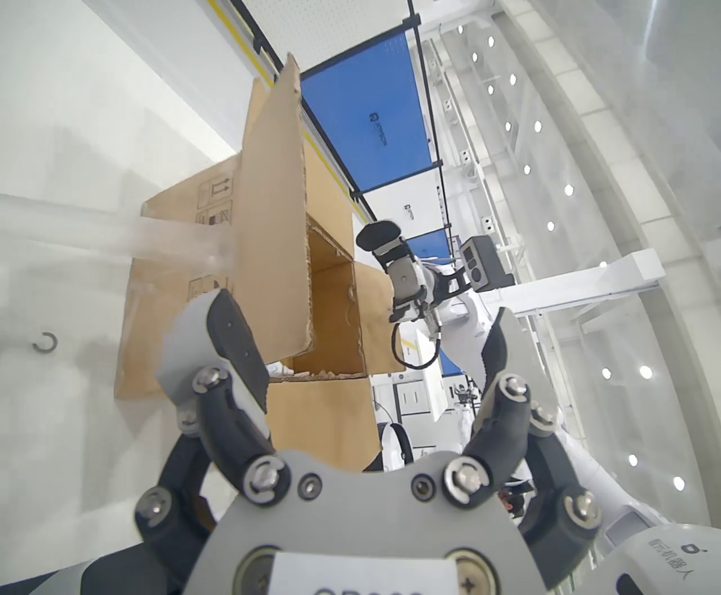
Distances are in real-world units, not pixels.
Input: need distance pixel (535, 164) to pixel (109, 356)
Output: 7041 mm
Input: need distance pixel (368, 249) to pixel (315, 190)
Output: 154 mm
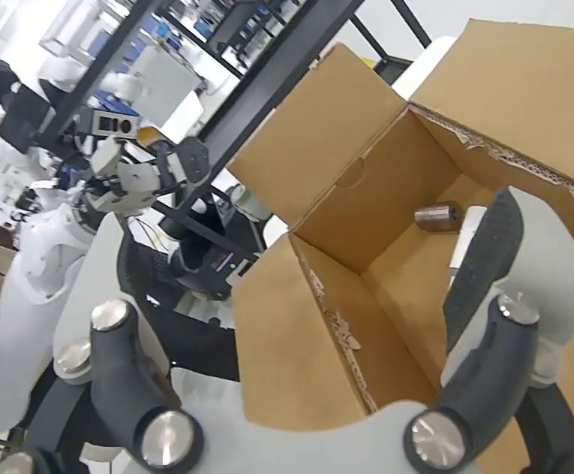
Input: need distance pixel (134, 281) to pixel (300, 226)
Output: 389 mm
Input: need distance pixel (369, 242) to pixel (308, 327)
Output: 205 mm
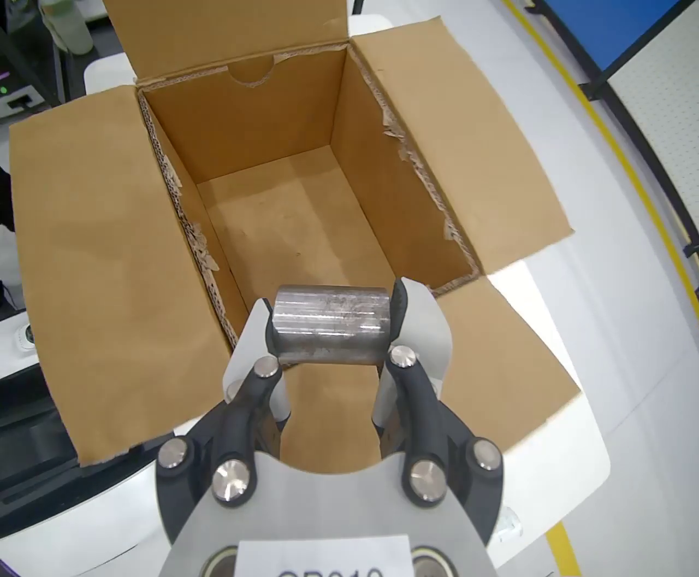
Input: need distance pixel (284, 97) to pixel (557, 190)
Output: 1681 mm
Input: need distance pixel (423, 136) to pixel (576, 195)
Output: 1708 mm
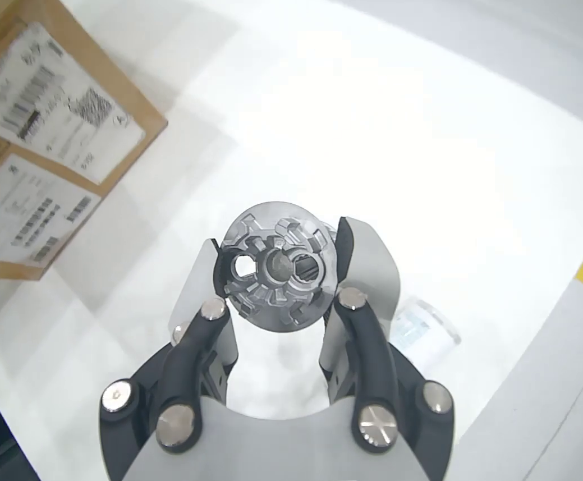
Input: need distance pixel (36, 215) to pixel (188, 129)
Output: 165 mm
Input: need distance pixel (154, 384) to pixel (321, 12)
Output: 371 mm
